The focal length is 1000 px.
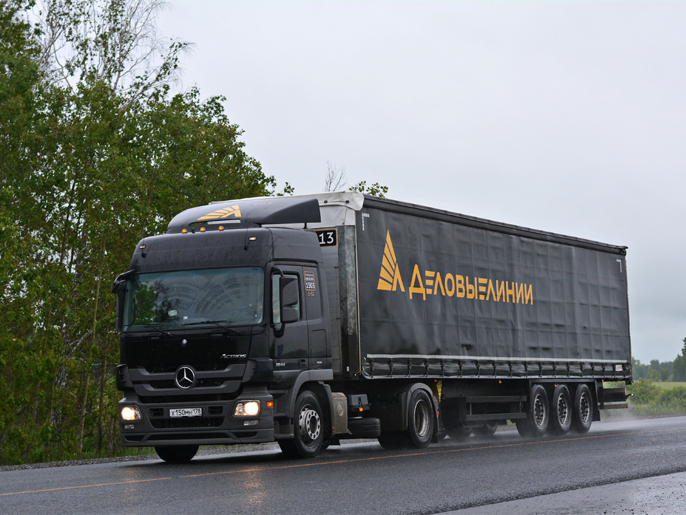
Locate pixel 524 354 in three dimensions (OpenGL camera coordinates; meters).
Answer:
(3.54, -1.89, -19.51)

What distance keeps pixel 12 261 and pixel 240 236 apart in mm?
8359

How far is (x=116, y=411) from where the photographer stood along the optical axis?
23.9 metres

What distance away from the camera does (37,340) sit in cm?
2130

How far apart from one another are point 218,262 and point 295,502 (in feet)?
17.0

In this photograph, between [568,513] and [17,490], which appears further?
[17,490]

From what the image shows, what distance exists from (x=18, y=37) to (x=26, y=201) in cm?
798

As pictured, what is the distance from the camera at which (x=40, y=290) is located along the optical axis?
20356 mm

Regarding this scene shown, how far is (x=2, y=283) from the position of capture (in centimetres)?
1986

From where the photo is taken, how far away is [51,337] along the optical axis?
2172cm

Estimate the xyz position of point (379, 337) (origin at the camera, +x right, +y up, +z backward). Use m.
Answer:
(0.55, -1.22, -15.37)

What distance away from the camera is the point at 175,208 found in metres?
28.0

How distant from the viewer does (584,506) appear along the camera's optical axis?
8811mm

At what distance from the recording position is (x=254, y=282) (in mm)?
13476

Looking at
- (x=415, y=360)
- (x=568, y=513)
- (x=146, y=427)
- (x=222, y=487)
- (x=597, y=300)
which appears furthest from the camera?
(x=597, y=300)

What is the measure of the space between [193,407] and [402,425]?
3.87 m

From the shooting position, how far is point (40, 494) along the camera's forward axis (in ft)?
33.4

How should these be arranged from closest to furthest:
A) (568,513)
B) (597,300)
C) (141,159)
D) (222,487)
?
(568,513) < (222,487) < (597,300) < (141,159)

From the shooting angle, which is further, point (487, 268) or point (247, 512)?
point (487, 268)

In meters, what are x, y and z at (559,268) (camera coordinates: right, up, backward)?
(4.64, -0.24, -21.38)

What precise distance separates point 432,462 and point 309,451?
178cm

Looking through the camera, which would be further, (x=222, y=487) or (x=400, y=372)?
(x=400, y=372)

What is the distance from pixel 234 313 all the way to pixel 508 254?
7.82 meters
